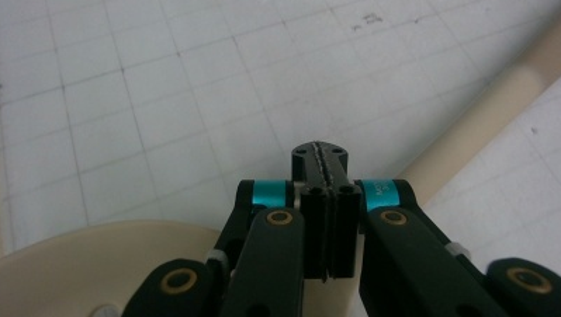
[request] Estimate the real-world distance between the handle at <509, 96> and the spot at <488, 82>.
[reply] approx. 1.0 centimeters
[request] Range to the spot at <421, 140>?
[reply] approx. 11.7 centimeters
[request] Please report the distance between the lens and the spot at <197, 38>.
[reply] approx. 13.4 centimeters
